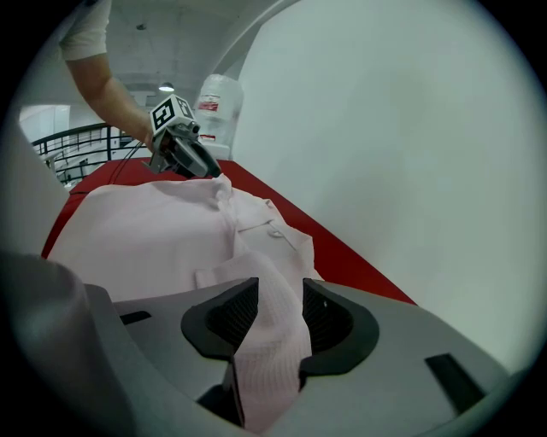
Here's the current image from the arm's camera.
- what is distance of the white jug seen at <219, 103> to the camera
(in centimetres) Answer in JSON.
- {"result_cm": 60.0}
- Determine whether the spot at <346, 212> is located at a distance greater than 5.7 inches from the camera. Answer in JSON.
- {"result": true}
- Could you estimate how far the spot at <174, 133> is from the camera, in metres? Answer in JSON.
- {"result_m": 0.184}
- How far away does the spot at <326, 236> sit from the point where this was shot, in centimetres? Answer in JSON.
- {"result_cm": 34.7}
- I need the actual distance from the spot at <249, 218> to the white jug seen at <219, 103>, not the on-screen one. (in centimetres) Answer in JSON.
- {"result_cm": 81.4}
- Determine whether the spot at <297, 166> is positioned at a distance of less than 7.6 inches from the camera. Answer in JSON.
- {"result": false}
